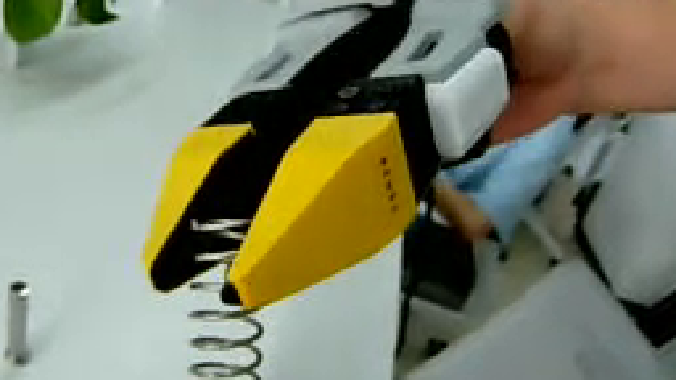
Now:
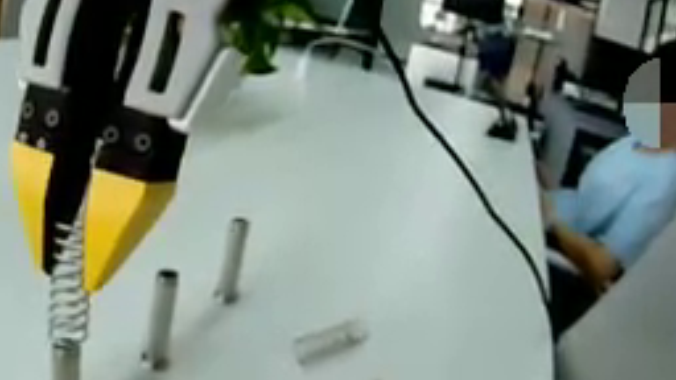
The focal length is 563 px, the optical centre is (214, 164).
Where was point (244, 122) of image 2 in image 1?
[84, 73]
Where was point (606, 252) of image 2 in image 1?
[477, 211]
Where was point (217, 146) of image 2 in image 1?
[44, 116]
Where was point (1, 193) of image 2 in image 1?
out of view
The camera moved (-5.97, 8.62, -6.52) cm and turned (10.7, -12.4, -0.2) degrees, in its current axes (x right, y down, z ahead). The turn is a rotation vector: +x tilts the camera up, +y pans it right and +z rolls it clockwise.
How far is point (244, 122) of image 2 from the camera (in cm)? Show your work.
Match in image 1: (84, 73)
Lens distortion: small
With the camera's turn undone = (84, 73) rotated by (-10.7, 12.4, 0.2) degrees = (209, 180)
Disparity in y = 180 - 122 = 58 px
Pixels from centre = 180 - 164 = 16 px
Depth = (focal length * move down - pixels from centre * move ahead) / disparity = (563 * 8.62 - 16 * (-6.52)) / 58 = (4853.06 - (-104.32)) / 58 = 4957.38 / 58 = 85.5 cm
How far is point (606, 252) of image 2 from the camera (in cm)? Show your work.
Match in image 1: (477, 211)
Lens distortion: too large to triangulate
Depth by eye: about 87.8 cm
